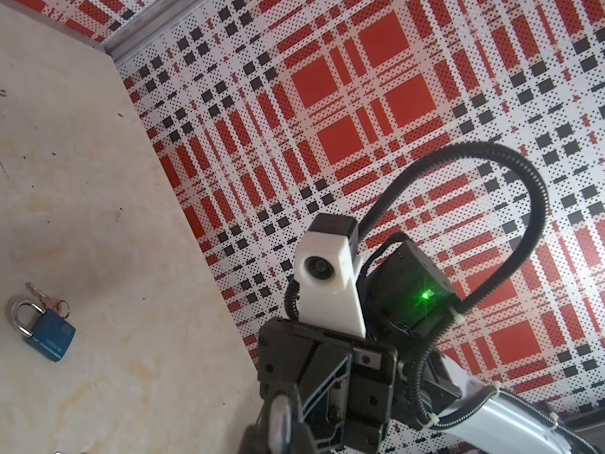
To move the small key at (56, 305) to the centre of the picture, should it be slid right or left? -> right
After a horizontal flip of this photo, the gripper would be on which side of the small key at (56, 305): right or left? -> left
